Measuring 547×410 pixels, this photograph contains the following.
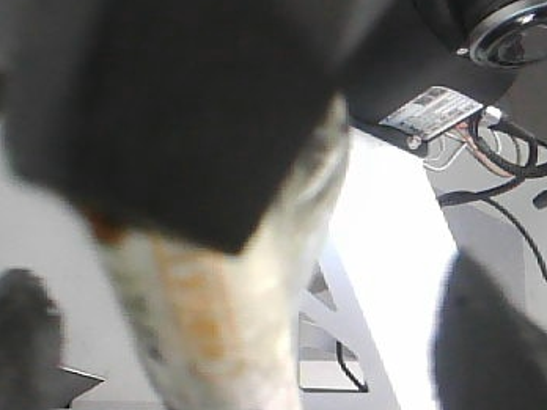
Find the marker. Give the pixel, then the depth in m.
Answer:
(219, 407), 0.108 m

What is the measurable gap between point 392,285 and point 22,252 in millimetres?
753

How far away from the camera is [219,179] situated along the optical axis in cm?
7.1

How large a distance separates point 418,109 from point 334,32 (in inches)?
17.12

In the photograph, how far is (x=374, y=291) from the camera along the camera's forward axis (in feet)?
1.695

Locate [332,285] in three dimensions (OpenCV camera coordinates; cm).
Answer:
(3.9, 5.3, 51.9)

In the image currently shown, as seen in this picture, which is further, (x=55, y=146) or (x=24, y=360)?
(x=24, y=360)

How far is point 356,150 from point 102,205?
43.5cm

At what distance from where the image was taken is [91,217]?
7.2cm

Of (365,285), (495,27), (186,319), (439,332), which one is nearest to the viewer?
(186,319)

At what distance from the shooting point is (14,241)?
1127 mm

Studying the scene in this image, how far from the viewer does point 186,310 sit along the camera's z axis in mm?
89

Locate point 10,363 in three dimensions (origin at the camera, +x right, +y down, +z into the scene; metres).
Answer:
(-0.034, 0.020, 0.100)

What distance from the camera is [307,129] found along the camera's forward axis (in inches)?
2.77

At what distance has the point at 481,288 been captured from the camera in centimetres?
10.9

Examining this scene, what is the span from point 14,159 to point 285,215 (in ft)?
0.107

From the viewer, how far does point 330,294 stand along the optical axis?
20.68 inches

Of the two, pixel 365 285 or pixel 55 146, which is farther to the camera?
pixel 365 285
